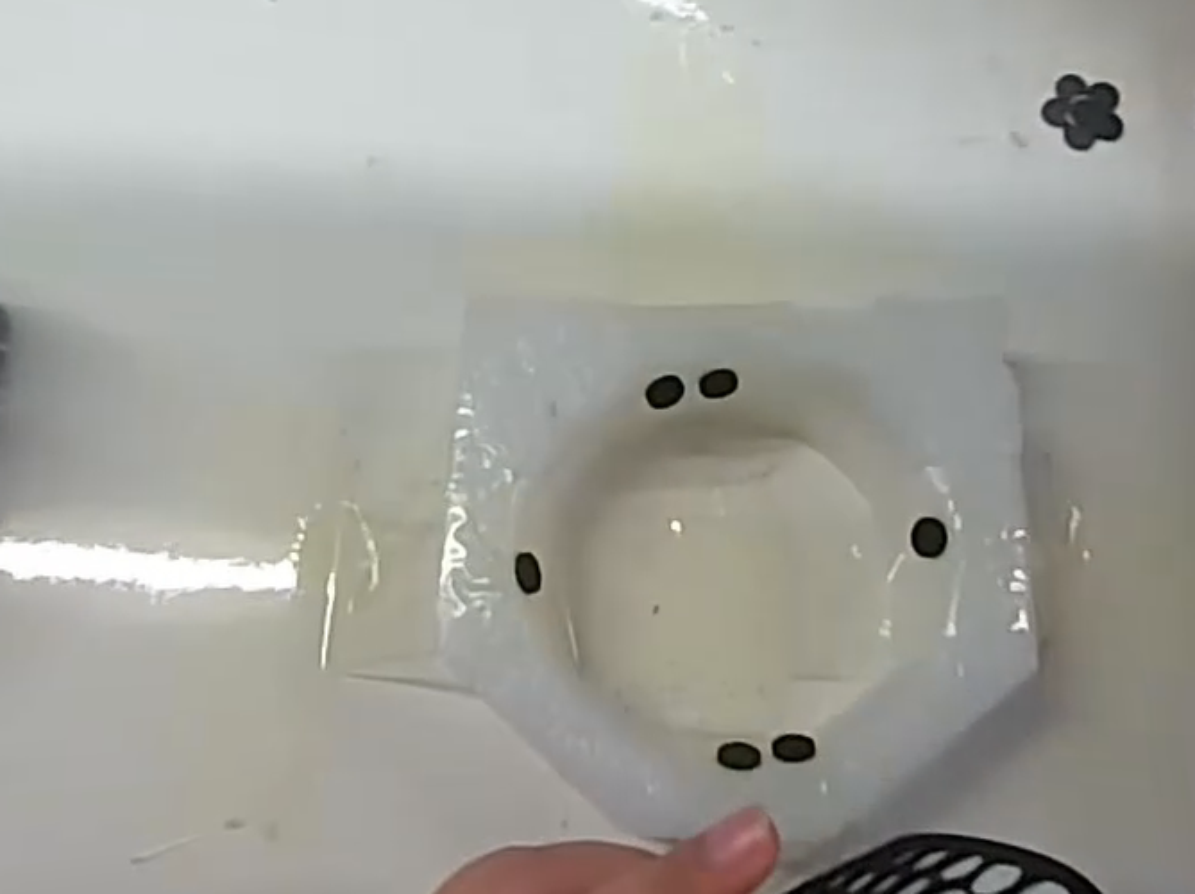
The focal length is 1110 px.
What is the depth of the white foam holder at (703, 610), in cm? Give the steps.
Edge pixels: (439, 576), (1031, 576)
Actual size: about 15.6 cm
Size in pixels = 1031 - 439 = 592 px
Depth = focal length * actual size / size in pixels = 1110 * 15.6 / 592 = 29.2 cm
